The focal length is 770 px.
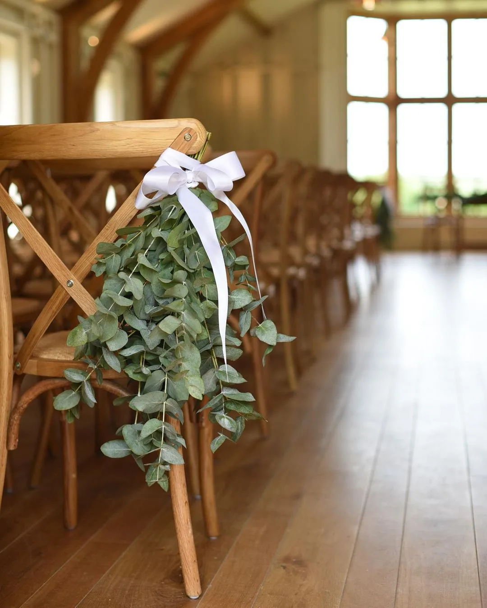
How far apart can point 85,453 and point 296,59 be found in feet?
35.9

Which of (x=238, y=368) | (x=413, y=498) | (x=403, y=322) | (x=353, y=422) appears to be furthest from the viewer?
(x=403, y=322)

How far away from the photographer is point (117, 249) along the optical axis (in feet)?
4.63

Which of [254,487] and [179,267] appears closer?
[179,267]

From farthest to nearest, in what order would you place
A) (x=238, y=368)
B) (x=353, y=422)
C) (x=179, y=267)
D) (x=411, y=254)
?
(x=411, y=254)
(x=238, y=368)
(x=353, y=422)
(x=179, y=267)

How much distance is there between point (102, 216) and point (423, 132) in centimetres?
1109

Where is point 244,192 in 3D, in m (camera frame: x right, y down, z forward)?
(0.00, -0.32, 2.20)

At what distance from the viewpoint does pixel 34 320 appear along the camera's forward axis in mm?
2273

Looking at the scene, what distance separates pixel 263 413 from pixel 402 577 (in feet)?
3.61

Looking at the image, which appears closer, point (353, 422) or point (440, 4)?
point (353, 422)

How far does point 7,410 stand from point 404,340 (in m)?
3.18

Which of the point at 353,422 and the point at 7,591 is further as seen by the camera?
the point at 353,422

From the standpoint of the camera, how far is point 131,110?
1004cm

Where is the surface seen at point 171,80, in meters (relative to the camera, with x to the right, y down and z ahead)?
(-0.99, -3.07, 10.59)

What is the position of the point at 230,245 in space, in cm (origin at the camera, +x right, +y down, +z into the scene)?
(-2, -11, 145)

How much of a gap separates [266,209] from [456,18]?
33.8ft

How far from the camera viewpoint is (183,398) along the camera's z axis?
1.39m

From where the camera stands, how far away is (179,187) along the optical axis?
1406mm

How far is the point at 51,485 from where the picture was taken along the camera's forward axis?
2.11m

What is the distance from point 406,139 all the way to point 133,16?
5705 millimetres

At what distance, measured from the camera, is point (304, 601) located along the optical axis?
1.48m

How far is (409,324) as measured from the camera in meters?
5.01

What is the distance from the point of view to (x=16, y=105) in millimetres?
7277
